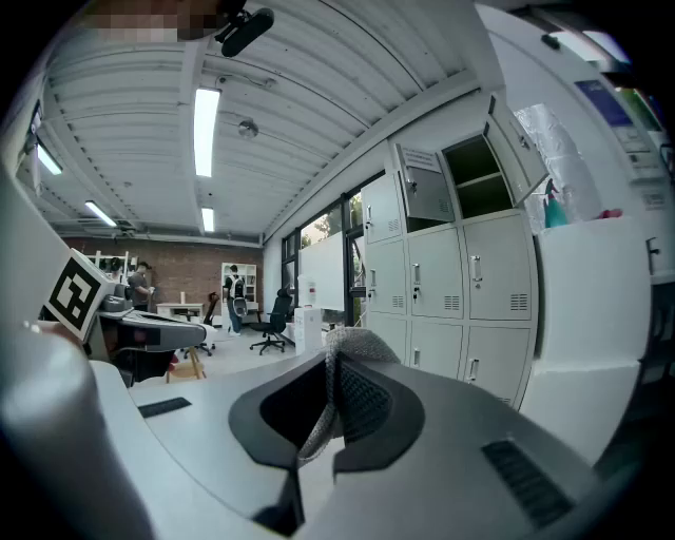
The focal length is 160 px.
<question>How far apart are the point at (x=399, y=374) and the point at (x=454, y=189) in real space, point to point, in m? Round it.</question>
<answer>It comes to 0.9 metres.</answer>
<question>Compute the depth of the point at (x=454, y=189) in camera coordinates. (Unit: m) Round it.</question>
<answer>About 0.6 metres from the camera.</answer>
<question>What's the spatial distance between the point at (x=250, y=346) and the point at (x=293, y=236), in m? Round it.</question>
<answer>Looks like 2.9 metres.</answer>
